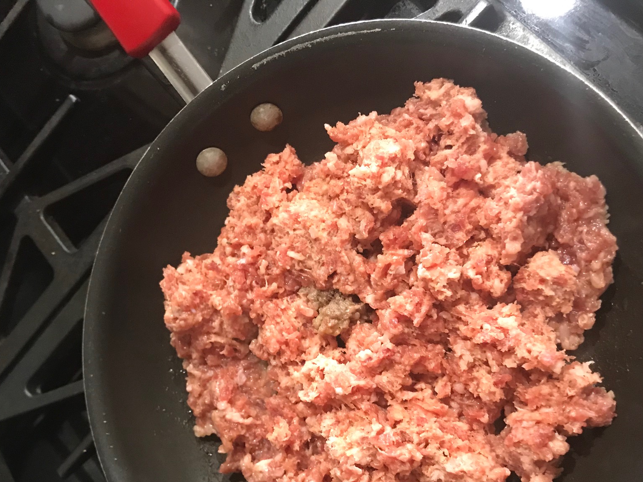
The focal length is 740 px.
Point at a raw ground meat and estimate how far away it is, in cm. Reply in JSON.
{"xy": [396, 331], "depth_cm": 32.9}
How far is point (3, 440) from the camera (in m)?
0.449
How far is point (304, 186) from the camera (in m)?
0.363
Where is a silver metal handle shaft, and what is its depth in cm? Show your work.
Position in the image: (180, 67)
Opposite edges: (162, 42), (199, 92)
Size in the image = √((199 - 162)² + (92 - 42)²) = 62 px
Actual size ≈ 3.2 cm
Depth = focal length · actual size / size in the image = 740 · 3.2 / 62 = 38.2 cm
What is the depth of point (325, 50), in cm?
34.4
